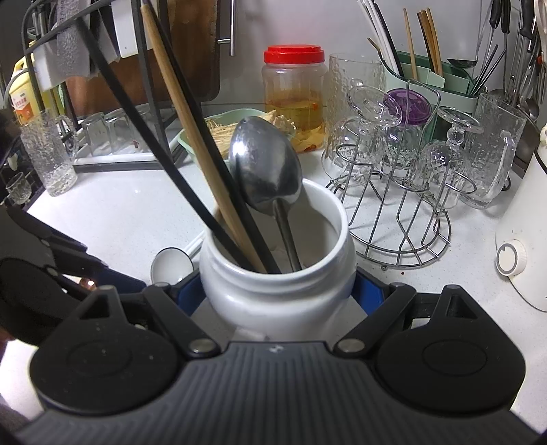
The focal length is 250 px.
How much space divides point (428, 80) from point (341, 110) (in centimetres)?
15.1

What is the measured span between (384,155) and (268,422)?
278mm

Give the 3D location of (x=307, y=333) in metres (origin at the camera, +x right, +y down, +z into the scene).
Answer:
(0.013, 0.053, 0.099)

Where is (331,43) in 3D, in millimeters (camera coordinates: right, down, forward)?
(91, -284, 354)

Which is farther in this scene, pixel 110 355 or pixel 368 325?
pixel 368 325

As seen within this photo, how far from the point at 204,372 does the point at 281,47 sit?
0.37 metres

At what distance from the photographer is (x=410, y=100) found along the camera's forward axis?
9.04 inches

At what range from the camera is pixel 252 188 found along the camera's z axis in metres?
0.11

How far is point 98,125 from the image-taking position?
39.4cm

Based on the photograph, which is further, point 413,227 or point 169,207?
point 169,207

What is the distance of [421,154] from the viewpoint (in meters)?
0.25

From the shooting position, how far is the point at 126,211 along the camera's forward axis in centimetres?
30.8

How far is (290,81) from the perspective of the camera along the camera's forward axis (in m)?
0.33

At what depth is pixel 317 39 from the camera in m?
0.35

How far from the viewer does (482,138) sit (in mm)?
210

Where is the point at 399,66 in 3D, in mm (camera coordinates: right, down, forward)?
(168, -198, 276)

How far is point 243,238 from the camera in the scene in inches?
4.13

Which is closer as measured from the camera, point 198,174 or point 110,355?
point 110,355

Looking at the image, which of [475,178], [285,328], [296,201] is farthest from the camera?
[475,178]

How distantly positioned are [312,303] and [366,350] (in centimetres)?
4.0

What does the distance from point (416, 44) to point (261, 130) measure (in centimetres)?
40.5

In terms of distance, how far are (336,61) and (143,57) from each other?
265 mm

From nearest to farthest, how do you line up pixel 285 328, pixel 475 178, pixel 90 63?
1. pixel 285 328
2. pixel 475 178
3. pixel 90 63
